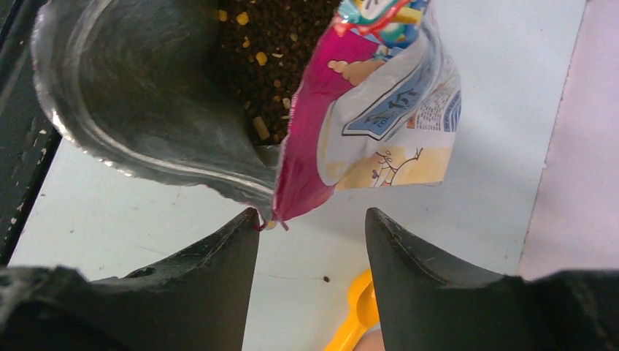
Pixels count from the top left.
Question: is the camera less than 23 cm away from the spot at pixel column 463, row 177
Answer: no

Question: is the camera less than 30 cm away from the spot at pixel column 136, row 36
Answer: yes

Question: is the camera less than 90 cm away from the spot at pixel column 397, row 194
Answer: yes

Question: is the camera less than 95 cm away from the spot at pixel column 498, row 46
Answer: yes

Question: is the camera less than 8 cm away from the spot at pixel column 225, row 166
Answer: no

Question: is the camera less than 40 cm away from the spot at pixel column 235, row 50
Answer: yes

